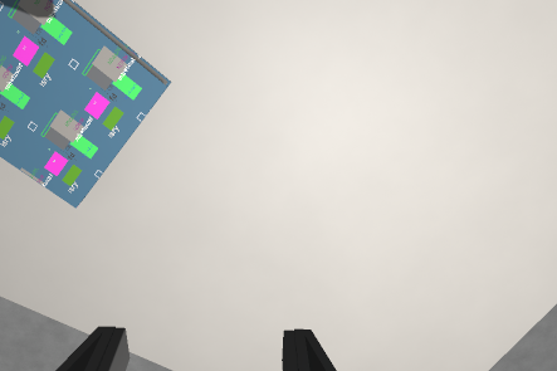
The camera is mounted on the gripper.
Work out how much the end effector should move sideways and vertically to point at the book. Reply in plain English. Roughly 5.4 inches to the left and 0.3 inches up.
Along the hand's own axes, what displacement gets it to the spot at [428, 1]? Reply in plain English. It needs 5.2 inches to the right, 2.3 inches up and 11.4 inches forward.
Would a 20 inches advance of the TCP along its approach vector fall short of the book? No
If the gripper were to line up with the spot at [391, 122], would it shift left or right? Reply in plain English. The answer is right.
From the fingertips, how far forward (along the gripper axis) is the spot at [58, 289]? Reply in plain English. Looks like 10.6 inches.
